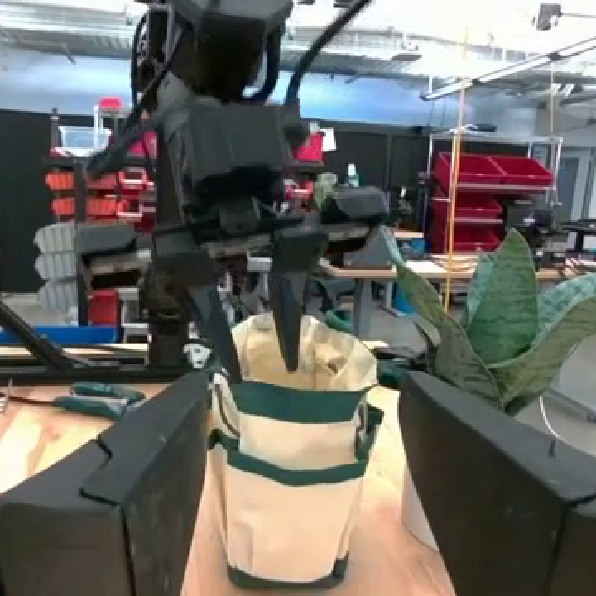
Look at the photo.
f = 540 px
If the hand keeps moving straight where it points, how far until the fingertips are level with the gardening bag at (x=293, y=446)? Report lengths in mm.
173 millimeters.
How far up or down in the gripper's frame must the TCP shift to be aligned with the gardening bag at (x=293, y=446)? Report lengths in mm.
Down 137 millimeters.
